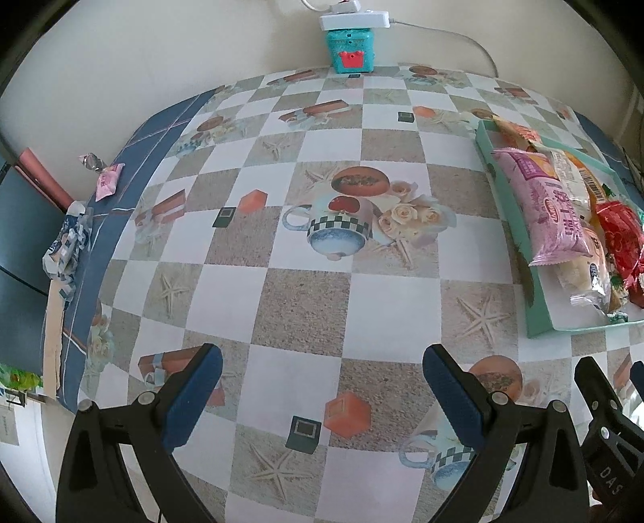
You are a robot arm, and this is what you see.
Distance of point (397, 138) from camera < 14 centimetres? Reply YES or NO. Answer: NO
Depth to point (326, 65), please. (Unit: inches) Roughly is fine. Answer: 14
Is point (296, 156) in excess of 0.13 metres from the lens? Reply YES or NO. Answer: YES
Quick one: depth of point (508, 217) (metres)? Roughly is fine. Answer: 0.17
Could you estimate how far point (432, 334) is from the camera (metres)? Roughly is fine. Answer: 0.15
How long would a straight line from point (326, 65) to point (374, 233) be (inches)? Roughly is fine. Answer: 17
